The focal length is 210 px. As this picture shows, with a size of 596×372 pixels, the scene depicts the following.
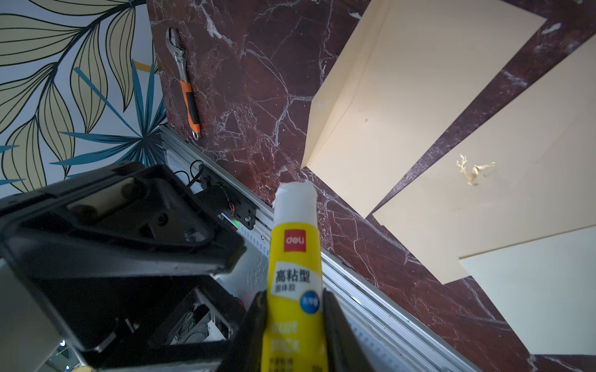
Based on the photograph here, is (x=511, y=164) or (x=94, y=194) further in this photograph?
(x=511, y=164)

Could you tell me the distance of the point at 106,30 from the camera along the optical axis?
0.44m

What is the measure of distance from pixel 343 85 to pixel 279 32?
0.356ft

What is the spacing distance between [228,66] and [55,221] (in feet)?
1.08

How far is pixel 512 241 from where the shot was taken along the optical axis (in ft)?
0.64

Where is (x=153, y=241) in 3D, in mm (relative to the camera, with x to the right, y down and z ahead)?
(-57, 22, 85)

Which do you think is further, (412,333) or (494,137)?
(412,333)

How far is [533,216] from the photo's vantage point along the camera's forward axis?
17.8 cm

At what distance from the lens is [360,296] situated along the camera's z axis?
0.34 meters

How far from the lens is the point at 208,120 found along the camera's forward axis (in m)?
0.44

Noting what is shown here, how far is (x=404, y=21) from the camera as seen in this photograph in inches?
7.30

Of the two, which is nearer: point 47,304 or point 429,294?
point 47,304

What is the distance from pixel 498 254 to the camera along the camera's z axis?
0.20 metres

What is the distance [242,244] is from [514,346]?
0.33 meters

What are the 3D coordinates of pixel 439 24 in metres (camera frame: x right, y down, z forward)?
(0.121, -0.122, 0.173)

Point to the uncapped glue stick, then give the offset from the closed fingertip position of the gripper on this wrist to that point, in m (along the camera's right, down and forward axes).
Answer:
[295,257], offset (0.000, -0.021, -0.006)

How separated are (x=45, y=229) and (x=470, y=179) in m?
0.28

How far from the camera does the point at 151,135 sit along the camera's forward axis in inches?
23.94
